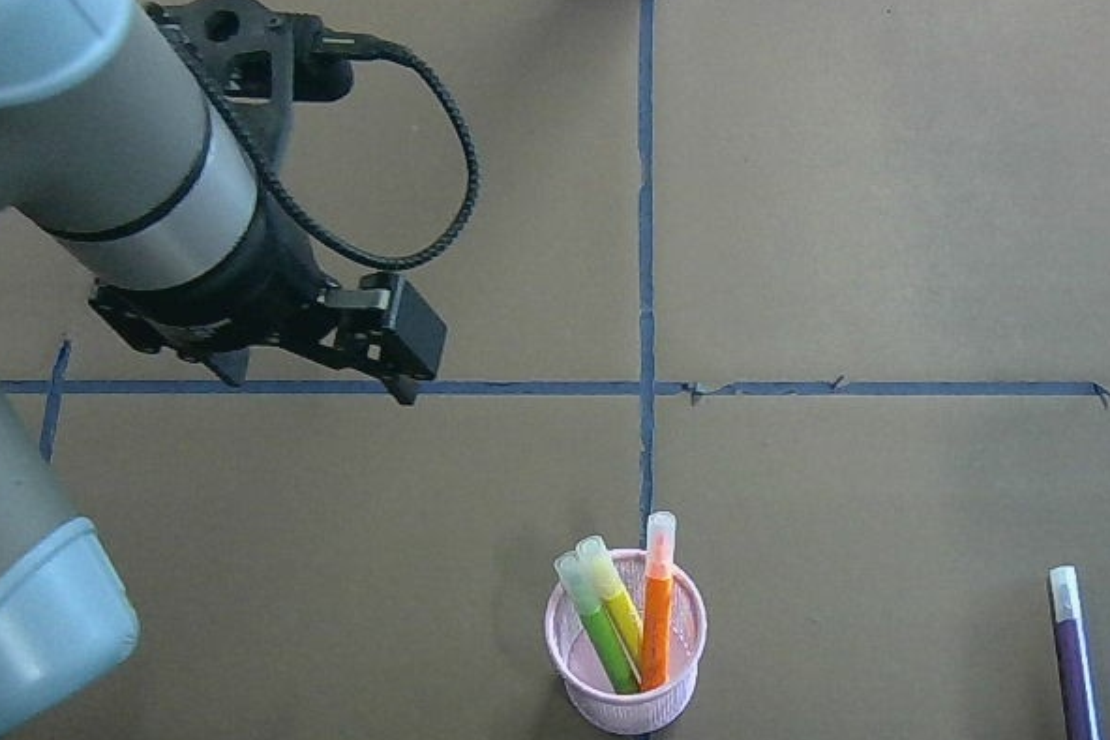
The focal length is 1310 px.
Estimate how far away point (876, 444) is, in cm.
88.3
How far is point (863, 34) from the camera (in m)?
1.01
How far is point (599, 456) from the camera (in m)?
0.88
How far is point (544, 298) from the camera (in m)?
0.92
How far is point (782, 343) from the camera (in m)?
0.91
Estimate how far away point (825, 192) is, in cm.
95.5
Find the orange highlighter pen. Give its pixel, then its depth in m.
(657, 566), 0.738 m
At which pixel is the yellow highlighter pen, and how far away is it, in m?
(608, 577), 0.747 m
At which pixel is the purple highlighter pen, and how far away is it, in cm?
(1067, 600), 83.7 cm
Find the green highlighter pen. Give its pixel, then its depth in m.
(572, 574), 0.737 m
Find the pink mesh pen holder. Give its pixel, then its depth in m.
(687, 604), 0.757 m
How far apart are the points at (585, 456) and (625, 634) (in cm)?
16.1
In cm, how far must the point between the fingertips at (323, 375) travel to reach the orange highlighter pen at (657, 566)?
20.8
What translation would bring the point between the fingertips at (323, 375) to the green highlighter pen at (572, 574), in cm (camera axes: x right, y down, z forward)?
12.2, 10.3, 6.8
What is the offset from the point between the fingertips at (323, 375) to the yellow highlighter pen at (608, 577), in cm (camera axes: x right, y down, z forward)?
14.1, 10.5, 7.8
